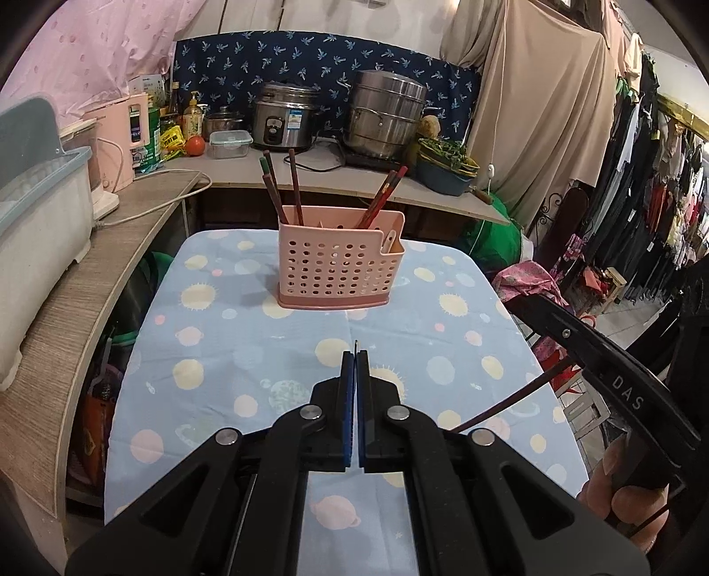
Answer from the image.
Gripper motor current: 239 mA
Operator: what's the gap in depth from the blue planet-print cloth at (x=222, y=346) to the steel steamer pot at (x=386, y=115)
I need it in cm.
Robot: roughly 43.7cm
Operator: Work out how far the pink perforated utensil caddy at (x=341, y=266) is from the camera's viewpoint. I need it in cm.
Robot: roughly 38.0cm
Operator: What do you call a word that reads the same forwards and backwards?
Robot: It is called a palindrome.
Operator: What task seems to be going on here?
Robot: Sorting chopsticks into a holder
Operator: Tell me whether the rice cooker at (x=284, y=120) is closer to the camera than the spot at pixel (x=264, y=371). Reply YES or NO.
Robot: NO
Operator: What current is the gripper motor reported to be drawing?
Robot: 239 mA
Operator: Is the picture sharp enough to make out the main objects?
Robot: Yes, the main objects are reasonably clear and evenly lit.
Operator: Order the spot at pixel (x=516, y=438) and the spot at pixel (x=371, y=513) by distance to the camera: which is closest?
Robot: the spot at pixel (x=371, y=513)
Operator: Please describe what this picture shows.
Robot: A black gripper reaches over a table with a blue patterned cloth toward a pink perforated caddy holding chopsticks, with cookware on a counter and hanging clothes behind.
